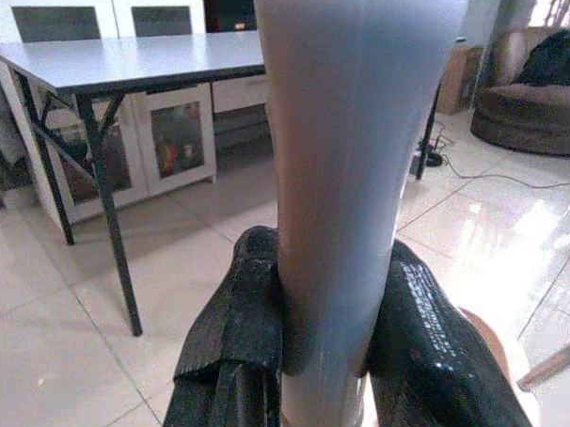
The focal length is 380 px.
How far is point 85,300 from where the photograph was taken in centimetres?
112.9

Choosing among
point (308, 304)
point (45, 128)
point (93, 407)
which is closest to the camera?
point (308, 304)

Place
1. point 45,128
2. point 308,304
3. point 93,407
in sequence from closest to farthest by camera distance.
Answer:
point 308,304
point 93,407
point 45,128

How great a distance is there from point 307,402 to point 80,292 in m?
1.26

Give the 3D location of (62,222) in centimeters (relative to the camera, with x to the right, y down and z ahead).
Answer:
(-76.7, 3.1, 133.6)

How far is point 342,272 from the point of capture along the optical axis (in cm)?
6.0

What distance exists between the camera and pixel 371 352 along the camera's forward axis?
7.7cm

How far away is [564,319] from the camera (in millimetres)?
1083

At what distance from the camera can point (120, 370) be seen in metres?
0.94

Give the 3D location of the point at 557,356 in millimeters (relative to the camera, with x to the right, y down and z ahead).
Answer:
(254, 134, 354)

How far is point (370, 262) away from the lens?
61mm

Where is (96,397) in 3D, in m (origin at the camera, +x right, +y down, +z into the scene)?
(-0.430, 0.420, 0.881)

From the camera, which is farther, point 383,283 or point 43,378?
point 43,378

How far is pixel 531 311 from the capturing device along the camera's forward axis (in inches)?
43.52

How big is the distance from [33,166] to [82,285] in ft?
1.77

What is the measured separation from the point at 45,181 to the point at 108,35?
1.792 feet

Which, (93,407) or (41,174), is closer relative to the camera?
(93,407)

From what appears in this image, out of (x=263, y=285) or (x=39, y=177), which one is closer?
(x=263, y=285)

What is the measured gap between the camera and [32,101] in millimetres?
1143

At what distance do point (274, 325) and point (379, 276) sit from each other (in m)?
0.02

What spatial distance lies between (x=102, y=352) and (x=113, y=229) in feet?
1.12

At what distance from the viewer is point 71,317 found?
1072 mm
